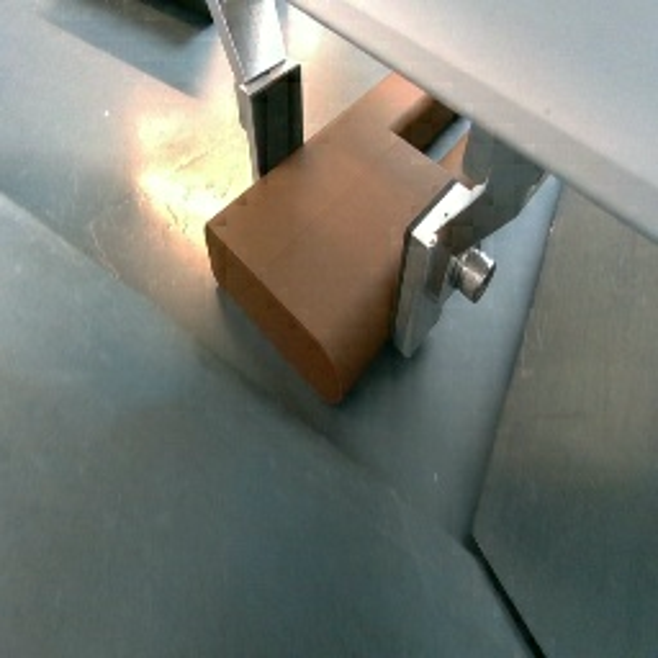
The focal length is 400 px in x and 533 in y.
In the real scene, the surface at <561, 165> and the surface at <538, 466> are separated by six centimetres, point to point.
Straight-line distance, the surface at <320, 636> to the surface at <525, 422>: eight centimetres.
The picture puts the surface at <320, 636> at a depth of six centimetres.
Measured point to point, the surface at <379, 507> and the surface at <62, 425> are seven centimetres apart.
